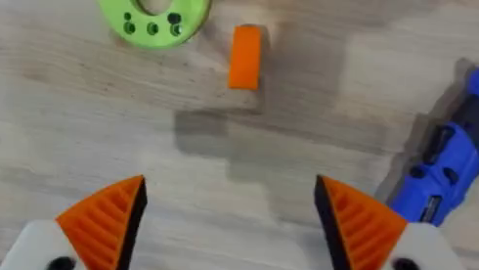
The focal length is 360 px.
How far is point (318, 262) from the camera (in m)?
0.387
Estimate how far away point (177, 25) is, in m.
0.290
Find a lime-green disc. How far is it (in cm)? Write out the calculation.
Location: (160, 30)
Edges: (109, 24), (201, 24)
Size in the image = 201 - 109 = 92 px
Physical size ≈ 7.4 cm
Distance from the camera = focal length × physical size / size in the image = 360 × 7.4 / 92 = 29.0 cm
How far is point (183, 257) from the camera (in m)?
0.392
